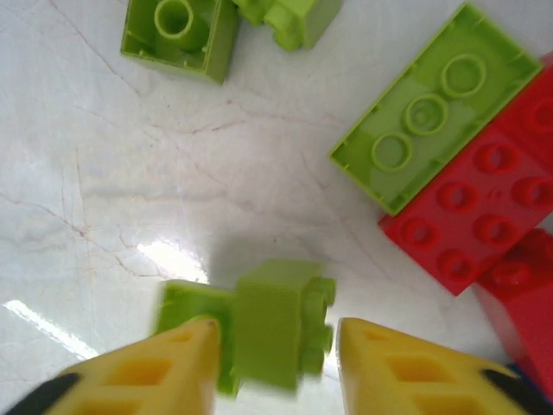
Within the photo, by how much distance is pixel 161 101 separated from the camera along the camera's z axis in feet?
0.452

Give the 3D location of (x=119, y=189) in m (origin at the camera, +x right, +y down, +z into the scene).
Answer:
(-0.066, -0.008, 0.146)

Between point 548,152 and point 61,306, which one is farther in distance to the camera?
point 61,306

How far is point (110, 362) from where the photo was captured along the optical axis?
0.067 metres

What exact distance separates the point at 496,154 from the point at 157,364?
111 mm

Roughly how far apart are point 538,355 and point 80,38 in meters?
0.198

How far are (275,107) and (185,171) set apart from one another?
1.77 inches

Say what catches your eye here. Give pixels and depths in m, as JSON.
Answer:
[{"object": "table", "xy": [104, 199], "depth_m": 0.148}, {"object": "lime lego", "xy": [276, 316], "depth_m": 0.094}]

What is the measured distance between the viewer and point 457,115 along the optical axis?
0.111 metres

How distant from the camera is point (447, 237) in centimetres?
10.9

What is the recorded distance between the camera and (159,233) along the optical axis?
0.479ft

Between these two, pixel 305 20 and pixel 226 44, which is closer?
pixel 305 20

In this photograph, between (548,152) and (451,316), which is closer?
(548,152)

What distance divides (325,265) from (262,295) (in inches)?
1.89

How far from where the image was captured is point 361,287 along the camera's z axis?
13.5 centimetres

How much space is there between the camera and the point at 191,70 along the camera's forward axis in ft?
0.364

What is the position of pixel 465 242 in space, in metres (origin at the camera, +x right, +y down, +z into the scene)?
(0.062, 0.011, 0.108)

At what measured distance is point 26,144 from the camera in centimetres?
15.0
